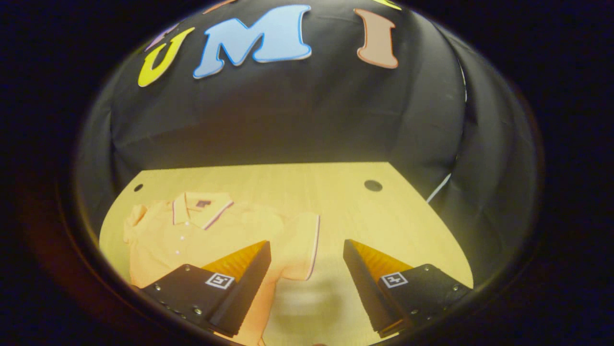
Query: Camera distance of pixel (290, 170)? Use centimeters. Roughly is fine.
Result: 50 cm.
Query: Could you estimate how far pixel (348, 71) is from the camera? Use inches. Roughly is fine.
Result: 13 in.
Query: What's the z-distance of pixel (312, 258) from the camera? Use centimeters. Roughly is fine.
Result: 24 cm.
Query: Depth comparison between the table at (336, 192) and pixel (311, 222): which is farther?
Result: The table at (336, 192).
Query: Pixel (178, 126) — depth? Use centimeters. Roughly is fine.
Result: 37 cm.
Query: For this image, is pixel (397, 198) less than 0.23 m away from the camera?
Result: No.
